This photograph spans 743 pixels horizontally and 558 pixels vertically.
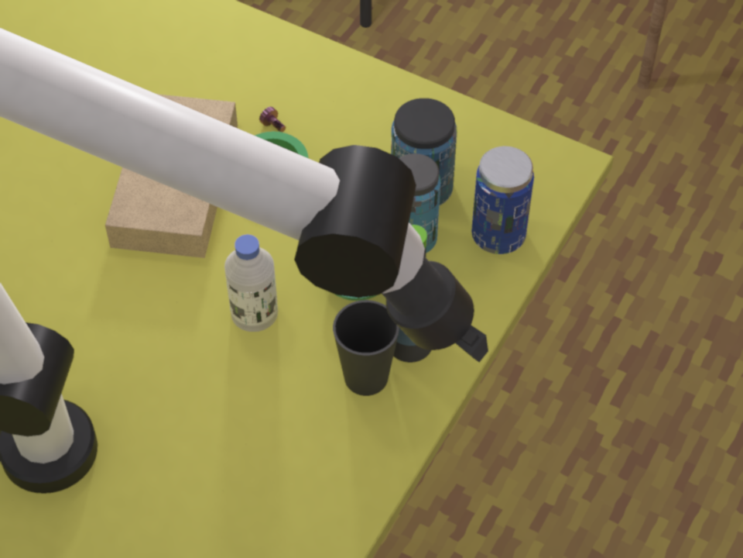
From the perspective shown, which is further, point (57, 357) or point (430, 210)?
point (430, 210)

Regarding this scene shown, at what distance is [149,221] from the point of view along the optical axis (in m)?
2.003

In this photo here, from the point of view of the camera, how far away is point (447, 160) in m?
2.005

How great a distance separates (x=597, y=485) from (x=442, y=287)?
1570mm

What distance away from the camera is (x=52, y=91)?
1236mm

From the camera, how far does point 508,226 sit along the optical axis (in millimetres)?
1978

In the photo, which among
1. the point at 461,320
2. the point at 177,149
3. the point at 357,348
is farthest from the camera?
the point at 357,348

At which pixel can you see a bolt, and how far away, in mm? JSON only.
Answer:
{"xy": [272, 118], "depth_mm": 2149}

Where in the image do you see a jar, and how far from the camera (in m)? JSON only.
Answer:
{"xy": [502, 200], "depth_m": 1.933}

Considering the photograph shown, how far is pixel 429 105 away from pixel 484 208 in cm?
15.9

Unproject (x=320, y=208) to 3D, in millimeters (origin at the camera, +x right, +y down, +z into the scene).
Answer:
(-43, -60, 1267)

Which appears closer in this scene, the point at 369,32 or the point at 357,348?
the point at 357,348

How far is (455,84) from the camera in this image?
347.9 centimetres

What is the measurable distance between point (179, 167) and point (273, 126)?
0.920 meters

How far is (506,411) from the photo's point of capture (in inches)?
116.98

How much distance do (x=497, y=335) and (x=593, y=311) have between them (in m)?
1.189

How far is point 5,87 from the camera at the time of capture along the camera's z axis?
1.234 meters

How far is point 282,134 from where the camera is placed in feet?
6.976

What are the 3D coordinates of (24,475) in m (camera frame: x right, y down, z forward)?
(-0.415, 0.234, 1.800)
